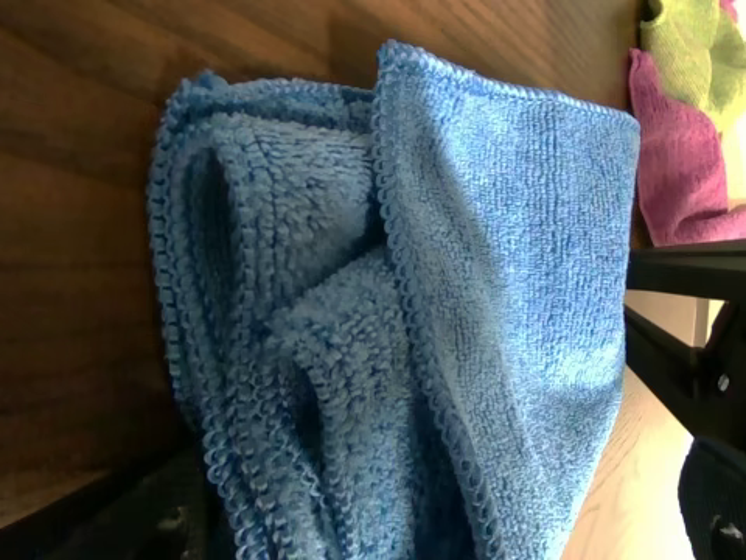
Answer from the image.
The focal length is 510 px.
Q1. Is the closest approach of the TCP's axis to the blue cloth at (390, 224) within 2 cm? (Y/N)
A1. N

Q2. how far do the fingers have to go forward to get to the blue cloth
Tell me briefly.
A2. Roughly 2.5 cm.

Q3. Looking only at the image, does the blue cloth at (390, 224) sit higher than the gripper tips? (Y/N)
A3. Y.

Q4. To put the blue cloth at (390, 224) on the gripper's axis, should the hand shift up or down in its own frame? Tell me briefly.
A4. It's up in the gripper's frame.

